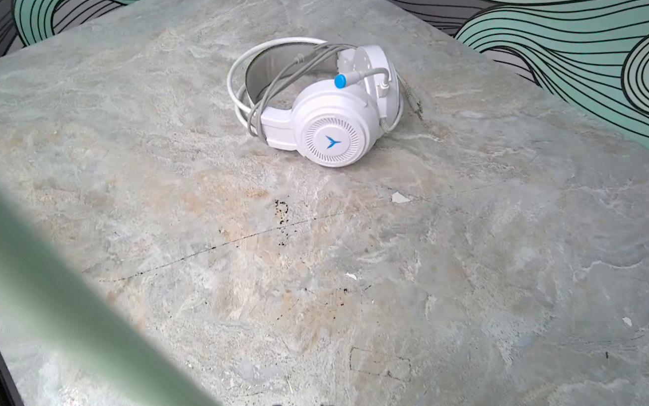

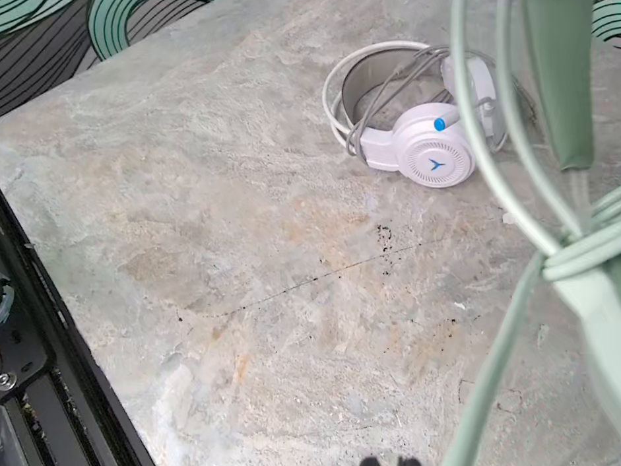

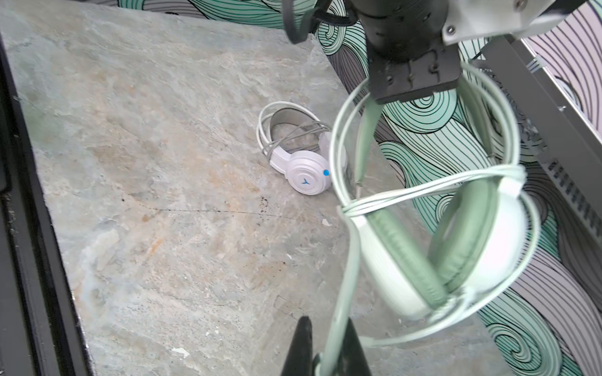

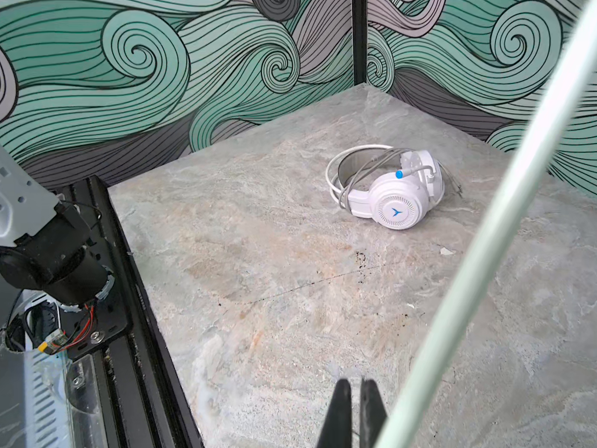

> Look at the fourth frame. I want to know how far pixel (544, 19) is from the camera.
442 mm
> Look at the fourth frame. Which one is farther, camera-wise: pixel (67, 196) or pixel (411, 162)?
pixel (67, 196)
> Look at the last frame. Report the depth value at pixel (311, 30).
778 mm
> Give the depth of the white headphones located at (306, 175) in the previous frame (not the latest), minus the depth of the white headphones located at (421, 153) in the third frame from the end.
72 mm
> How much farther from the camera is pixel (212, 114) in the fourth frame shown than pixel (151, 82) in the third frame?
247 mm
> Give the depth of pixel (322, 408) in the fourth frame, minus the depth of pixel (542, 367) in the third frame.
-252 mm
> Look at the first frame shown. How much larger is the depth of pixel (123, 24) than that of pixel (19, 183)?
182 mm
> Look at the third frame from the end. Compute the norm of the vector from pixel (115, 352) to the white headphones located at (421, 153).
350 mm
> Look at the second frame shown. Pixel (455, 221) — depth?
467 mm
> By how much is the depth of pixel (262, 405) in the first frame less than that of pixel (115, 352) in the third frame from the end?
199 mm
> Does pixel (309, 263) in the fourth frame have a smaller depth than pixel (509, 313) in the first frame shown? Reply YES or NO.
NO
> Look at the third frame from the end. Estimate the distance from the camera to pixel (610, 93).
513 mm
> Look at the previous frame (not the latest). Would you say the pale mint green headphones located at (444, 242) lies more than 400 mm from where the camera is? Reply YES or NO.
NO
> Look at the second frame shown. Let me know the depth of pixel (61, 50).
713 mm
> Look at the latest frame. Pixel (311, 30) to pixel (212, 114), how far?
331 mm
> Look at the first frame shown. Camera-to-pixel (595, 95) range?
518 mm
